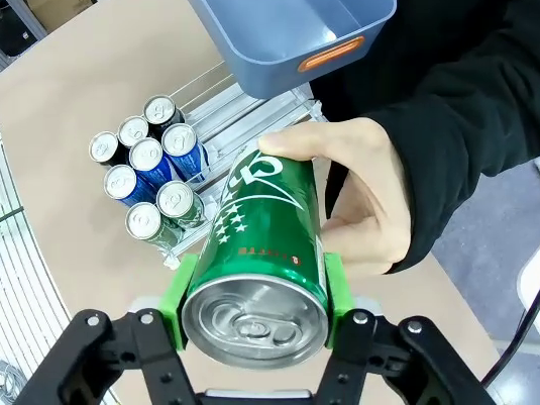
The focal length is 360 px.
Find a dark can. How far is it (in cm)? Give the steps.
Pixel: (164, 114)
Opposite edges: (149, 123), (175, 104)
Size in the image = √((175 − 149)² + (123 − 104)²) = 32 px
Real size ≈ 4.9 cm
Distance from the camera = focal length × real size ÷ size in the image = 360 × 4.9 ÷ 32 = 55.1 cm
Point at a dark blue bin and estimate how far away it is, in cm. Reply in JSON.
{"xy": [289, 3], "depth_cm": 44.8}
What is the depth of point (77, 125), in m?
0.700
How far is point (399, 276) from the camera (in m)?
0.565
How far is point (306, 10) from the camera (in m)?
0.447
